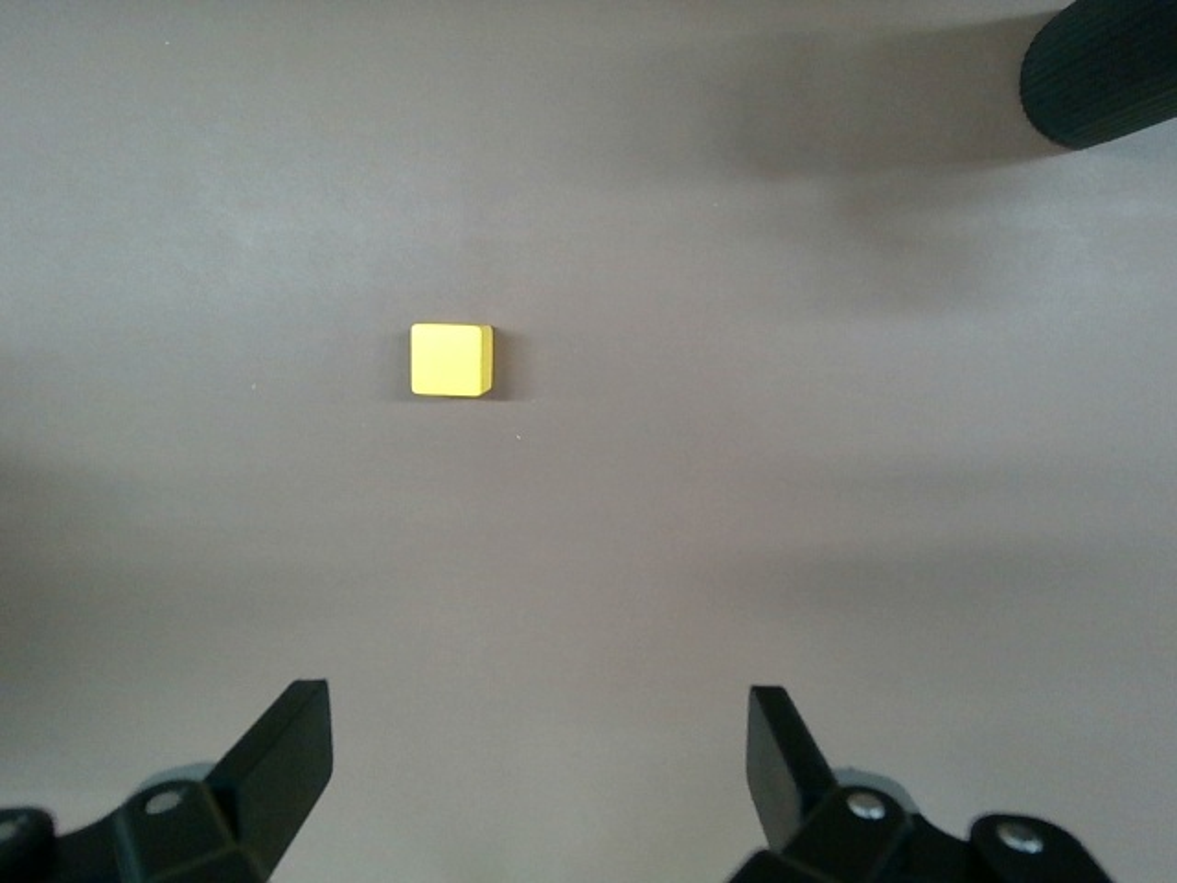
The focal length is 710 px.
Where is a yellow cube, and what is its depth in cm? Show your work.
Pixel: (451, 354)
Edges: (451, 324), (451, 396)
Apparent span = 396 - 324 = 72 px
True span ≈ 5.0 cm
Distance from the camera = focal length × true span / apparent span = 710 × 5.0 / 72 = 49.3 cm
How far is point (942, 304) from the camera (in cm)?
52.8
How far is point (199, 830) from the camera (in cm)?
10.2
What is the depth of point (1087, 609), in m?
0.564
